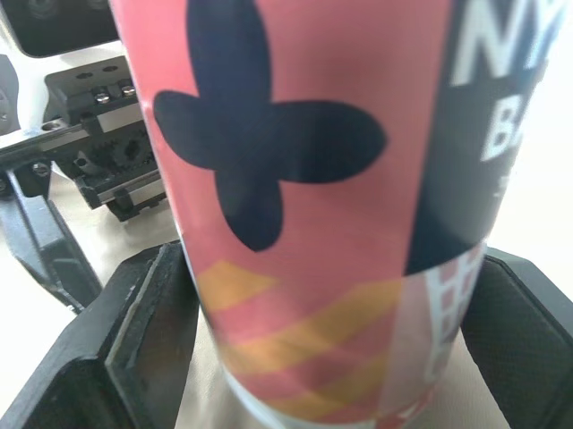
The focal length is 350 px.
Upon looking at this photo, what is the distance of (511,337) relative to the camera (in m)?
0.067

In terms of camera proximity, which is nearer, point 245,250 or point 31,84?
point 245,250

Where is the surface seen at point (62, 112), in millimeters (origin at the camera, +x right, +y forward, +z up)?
(-80, 123, 36)

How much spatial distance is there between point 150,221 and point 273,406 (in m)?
0.119

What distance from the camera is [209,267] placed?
6.1 cm

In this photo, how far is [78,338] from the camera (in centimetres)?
5.6

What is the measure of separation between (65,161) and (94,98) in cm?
2.8

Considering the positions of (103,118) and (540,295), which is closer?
(540,295)

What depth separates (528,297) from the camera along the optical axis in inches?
2.52

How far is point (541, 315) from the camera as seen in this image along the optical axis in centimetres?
6.1

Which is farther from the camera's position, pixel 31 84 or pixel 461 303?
pixel 31 84

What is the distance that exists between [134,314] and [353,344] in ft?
0.124

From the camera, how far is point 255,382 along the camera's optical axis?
72 mm

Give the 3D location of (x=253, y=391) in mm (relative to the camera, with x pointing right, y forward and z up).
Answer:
(-7, 74, -38)

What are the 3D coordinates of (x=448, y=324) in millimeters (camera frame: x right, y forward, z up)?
(31, 68, -21)

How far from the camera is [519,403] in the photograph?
6.5 cm

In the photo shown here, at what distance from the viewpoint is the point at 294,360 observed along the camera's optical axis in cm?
6.3

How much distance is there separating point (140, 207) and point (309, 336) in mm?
121

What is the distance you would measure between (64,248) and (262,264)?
74 millimetres

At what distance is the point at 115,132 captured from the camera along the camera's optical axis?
13.4cm
